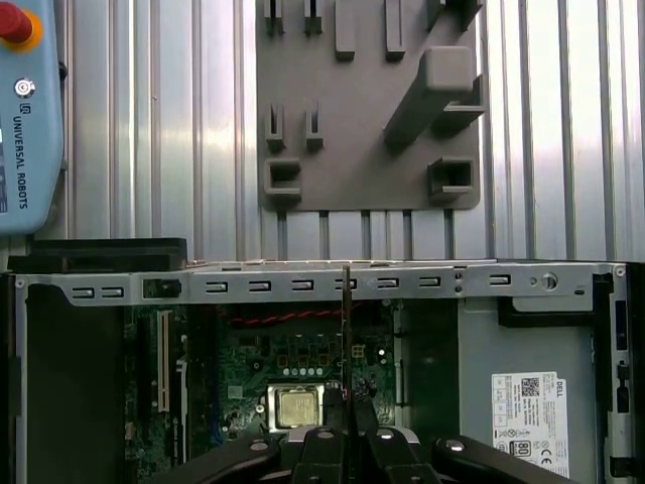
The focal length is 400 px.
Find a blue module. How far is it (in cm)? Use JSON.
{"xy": [30, 83], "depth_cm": 33.8}
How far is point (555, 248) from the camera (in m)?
0.380
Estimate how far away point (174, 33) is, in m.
0.377
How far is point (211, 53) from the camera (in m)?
0.377
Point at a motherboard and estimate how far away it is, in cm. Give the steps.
Position in the image: (216, 373)
Opposite edges: (125, 394), (395, 390)
Size in pixels = sqrt((395 - 125)^2 + (394 - 390)^2) = 270 px
Physical size: about 24.1 cm
Depth = focal length * physical size / size in pixels = 400 * 24.1 / 270 = 35.7 cm
